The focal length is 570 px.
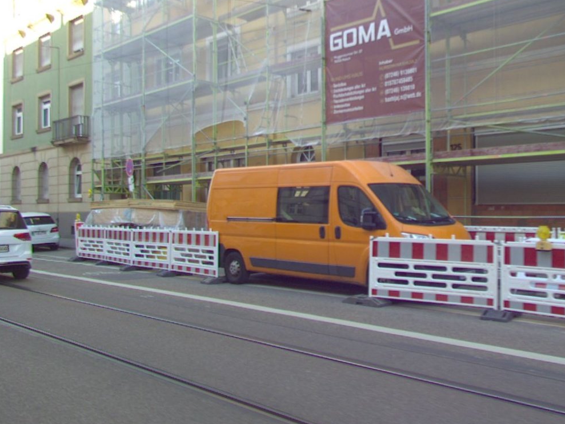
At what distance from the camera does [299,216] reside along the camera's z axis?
1115 cm

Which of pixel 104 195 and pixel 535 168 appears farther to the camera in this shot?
pixel 104 195

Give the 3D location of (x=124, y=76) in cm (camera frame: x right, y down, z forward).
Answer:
(-563, -479, 2130)

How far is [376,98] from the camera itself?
41.7ft

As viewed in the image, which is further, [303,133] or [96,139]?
[96,139]

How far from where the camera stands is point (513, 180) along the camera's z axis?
12.3 m

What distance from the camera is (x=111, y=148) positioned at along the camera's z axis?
2300 cm

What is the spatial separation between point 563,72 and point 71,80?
24.4 meters

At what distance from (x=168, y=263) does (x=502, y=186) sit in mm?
8042

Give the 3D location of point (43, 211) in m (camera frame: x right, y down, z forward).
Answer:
(-12.32, -0.08, 31.51)

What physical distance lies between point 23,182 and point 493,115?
1144 inches

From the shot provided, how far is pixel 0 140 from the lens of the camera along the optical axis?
36.5 m

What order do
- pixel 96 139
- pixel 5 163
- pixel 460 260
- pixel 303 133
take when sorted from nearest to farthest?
pixel 460 260
pixel 303 133
pixel 96 139
pixel 5 163

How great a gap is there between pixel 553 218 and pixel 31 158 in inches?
1138

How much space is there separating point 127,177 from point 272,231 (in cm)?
1057

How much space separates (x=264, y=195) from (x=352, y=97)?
11.7ft

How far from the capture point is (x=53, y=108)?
101ft

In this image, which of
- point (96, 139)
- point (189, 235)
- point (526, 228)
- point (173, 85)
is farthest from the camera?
point (96, 139)

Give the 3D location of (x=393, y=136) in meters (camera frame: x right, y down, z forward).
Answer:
(2.47, -1.62, 12.37)

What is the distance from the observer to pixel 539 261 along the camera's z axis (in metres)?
7.31

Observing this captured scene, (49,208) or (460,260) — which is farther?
(49,208)

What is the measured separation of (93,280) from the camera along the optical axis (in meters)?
13.7

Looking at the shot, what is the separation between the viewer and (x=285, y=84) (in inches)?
680
